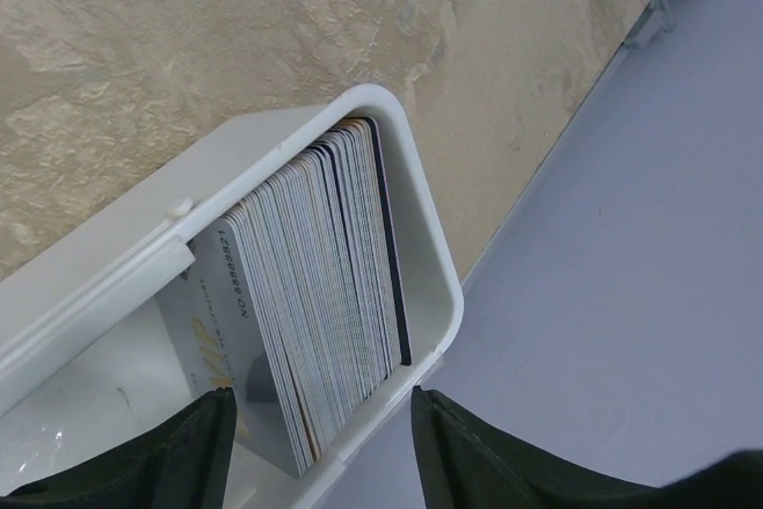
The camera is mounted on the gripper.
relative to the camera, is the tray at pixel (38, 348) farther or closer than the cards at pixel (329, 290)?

closer

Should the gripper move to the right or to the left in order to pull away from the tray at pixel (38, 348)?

right

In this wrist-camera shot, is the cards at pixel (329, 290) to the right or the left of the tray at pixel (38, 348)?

right

